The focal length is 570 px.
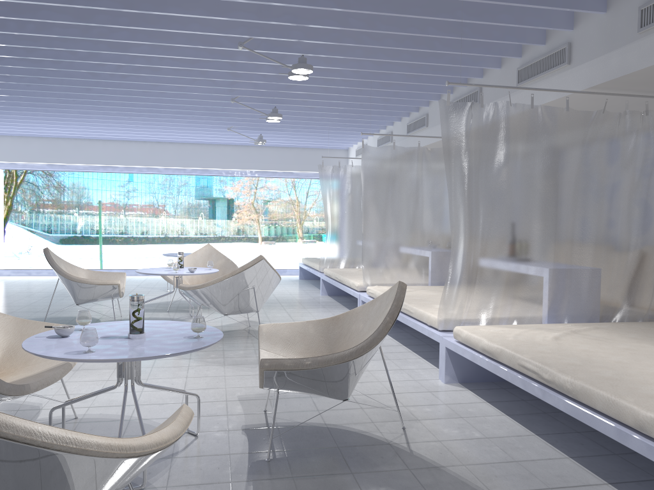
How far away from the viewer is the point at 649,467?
248 cm

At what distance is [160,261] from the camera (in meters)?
12.1

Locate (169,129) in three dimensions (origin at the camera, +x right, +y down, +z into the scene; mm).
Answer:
(-2480, -1816, 8923)

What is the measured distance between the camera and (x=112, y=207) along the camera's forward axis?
11.9 meters

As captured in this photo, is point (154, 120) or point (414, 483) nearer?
point (414, 483)

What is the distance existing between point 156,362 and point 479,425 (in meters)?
2.38

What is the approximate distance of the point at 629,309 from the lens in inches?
158

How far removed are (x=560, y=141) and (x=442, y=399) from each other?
190 centimetres

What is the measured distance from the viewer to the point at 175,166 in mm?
10345

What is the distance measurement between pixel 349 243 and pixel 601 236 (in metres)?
4.48

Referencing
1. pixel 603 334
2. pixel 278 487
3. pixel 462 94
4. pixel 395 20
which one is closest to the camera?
pixel 278 487

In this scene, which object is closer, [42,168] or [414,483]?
[414,483]

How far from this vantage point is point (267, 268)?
4.95 meters

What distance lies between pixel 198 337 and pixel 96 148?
8.64 metres

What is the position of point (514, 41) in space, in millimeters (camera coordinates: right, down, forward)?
(1441, -1563, 4353)

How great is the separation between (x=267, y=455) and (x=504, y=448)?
1.11 meters

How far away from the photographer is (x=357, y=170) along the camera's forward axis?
8.14 m

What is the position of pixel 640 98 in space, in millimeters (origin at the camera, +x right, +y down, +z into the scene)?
(2318, -1084, 4190)

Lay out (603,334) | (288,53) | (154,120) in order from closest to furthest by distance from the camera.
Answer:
(603,334) < (288,53) < (154,120)

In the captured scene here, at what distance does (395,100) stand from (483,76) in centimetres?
148

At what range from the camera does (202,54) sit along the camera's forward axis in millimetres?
4923

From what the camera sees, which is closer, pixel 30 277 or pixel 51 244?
pixel 30 277

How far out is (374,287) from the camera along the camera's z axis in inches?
223
